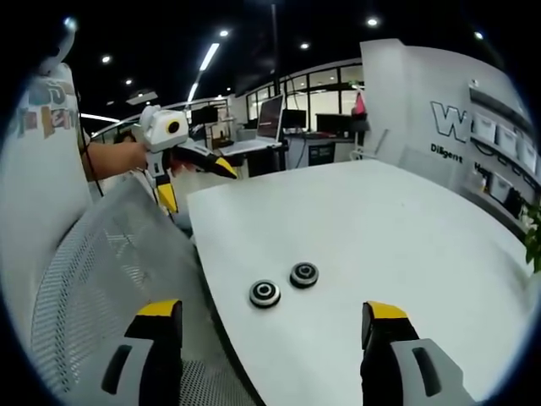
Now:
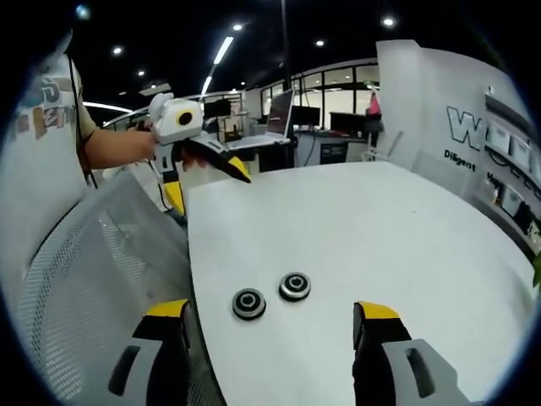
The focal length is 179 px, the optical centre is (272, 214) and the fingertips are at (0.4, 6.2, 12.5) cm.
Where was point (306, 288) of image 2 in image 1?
[314, 275]
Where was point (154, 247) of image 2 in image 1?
[163, 250]
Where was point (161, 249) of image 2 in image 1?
[170, 252]
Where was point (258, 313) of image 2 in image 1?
[273, 301]
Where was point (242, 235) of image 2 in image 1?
[247, 233]
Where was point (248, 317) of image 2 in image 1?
[265, 305]
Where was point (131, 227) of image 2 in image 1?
[141, 233]
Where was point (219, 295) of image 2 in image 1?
[235, 287]
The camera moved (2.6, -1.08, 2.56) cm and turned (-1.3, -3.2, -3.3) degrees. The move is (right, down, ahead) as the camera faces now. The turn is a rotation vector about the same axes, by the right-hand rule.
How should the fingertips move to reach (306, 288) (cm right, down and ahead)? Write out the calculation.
Match in image 1: (314, 275)
Lens distortion: small
With the camera's turn undone = (314, 275) rotated by (1.3, 3.2, 3.3) degrees = (321, 274)
Parallax in x = 321 − 306 = 15 px
Pixels from centre = 321 − 272 = 49 px
Depth = (focal length × move right − pixels from centre × move ahead) ÷ parallax = (179 × 2.6 − 49 × 2.56) ÷ 15 = (465.4 − 125.44) ÷ 15 = 339.96 ÷ 15 = 22.7 cm
Right of the camera ≈ 4.6 cm
Down from the camera ≈ 10.1 cm
From the fingertips = (right, down, depth) − fingertips = (4.6, 10.1, 22.7) − (0.4, 6.2, 12.5) = (4.2, 3.9, 10.2) cm
Between the fingers? no
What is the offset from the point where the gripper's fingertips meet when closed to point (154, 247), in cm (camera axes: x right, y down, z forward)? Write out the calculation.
Match in image 1: (163, 250)
Lens distortion: too large to triangulate
Depth ≈ 25.8 cm
Right of the camera ≈ -20.5 cm
Down from the camera ≈ 5.6 cm
From the fingertips = (right, down, depth) − fingertips = (-20.5, 5.6, 25.8) − (0.4, 6.2, 12.5) = (-20.9, -0.6, 13.3) cm
Between the fingers? no
